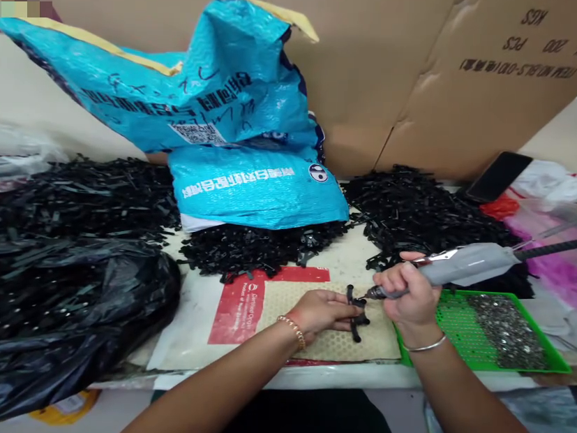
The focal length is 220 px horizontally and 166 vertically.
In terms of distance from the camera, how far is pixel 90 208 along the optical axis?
484 mm

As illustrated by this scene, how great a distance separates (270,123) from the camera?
1.246 ft

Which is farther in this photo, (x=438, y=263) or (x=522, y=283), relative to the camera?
(x=522, y=283)

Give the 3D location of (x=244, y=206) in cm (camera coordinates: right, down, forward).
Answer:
(-8.0, -2.5, 41.2)

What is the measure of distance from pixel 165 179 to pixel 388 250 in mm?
605

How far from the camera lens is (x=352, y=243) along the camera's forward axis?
0.517 metres

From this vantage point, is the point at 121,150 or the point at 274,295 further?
the point at 121,150

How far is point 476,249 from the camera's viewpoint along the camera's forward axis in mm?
214

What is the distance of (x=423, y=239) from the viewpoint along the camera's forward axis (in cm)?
46.0

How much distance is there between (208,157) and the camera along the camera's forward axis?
0.428m

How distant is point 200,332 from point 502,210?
78.8 centimetres

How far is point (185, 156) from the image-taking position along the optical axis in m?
0.448

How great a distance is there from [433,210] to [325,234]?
0.855 ft

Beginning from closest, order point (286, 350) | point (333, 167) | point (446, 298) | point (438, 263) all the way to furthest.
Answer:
point (438, 263) < point (286, 350) < point (446, 298) < point (333, 167)

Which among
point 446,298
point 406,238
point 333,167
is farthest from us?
point 333,167

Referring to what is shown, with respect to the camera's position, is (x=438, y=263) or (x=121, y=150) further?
(x=121, y=150)

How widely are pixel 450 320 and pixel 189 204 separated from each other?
1.848ft

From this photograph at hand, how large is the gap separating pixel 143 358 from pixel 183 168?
0.420 m

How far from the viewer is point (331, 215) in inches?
17.47

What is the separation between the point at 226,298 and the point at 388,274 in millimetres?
293

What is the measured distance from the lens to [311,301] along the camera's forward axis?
1.088ft

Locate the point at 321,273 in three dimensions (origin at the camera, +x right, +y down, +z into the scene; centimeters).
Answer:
(6.9, 15.9, 45.2)

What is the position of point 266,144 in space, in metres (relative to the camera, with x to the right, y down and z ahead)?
(-0.047, -0.211, 0.486)
